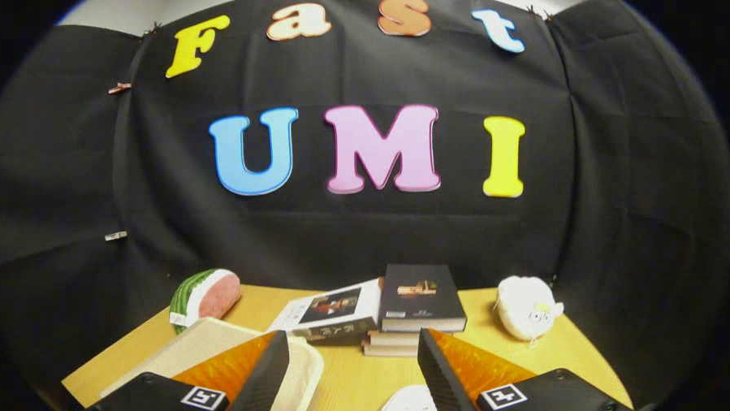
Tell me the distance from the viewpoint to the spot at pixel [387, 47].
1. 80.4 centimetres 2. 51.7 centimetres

1

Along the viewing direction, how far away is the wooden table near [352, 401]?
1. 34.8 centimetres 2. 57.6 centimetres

1

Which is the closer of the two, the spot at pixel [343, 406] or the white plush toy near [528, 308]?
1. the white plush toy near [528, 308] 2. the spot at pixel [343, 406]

2

